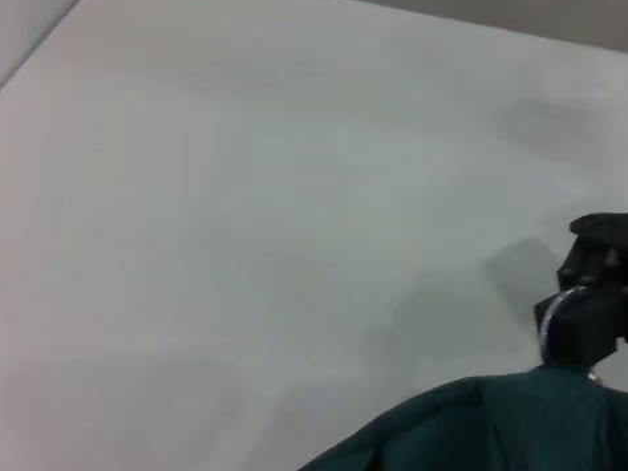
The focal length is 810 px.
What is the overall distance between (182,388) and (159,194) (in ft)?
0.44

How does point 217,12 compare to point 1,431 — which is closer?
point 1,431

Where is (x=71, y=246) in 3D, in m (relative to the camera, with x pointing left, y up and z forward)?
(0.130, -0.006, 0.437)

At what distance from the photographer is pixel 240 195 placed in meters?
0.48

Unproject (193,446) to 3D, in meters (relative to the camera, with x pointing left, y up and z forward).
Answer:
(0.054, -0.095, 0.363)

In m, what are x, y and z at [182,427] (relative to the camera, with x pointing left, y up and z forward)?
(0.060, -0.088, 0.368)

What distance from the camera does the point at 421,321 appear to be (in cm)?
42.5

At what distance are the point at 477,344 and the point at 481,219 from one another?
0.312 ft

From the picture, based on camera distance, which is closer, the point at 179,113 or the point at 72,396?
the point at 72,396

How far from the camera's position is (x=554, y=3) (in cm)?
141.0

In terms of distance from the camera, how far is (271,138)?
1.695ft

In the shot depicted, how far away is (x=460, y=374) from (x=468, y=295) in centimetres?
5.4

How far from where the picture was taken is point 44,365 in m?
0.38

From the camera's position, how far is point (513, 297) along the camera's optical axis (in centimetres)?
44.3

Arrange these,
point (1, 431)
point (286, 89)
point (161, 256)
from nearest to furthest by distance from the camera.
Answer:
1. point (1, 431)
2. point (161, 256)
3. point (286, 89)

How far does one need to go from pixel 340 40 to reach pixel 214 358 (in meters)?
0.30

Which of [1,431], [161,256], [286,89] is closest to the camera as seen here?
[1,431]

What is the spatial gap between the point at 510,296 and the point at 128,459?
0.22 meters

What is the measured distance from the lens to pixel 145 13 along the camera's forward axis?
0.60m

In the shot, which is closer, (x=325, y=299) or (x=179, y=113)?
(x=325, y=299)

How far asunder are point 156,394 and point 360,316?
0.369 feet

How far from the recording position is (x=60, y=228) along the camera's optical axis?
1.459 ft

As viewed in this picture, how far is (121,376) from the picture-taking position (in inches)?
15.13
